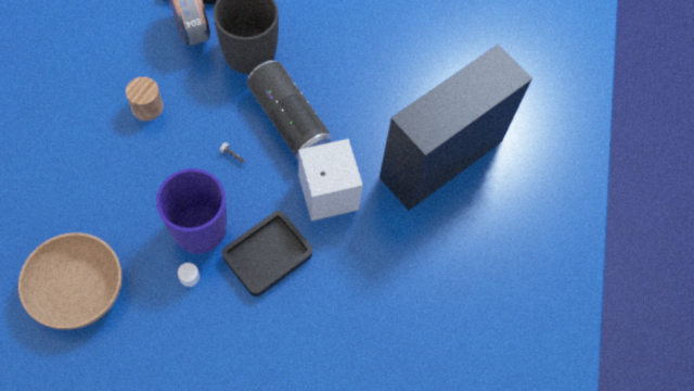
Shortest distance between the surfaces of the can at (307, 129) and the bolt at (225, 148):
5.5 cm
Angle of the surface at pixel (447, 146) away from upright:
1 degree
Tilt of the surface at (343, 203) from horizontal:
90 degrees
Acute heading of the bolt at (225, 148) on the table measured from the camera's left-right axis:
36 degrees
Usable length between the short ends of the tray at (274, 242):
8.0 cm
